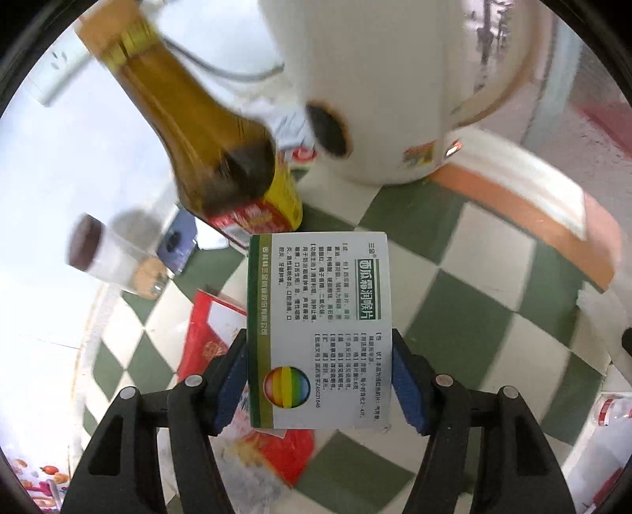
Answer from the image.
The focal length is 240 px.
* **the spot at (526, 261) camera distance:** 0.173 m
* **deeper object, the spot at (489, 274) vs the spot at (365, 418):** The spot at (489, 274)
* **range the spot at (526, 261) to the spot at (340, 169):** 0.217 m
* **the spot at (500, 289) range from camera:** 0.175 m
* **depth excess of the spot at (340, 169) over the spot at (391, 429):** 0.080 m
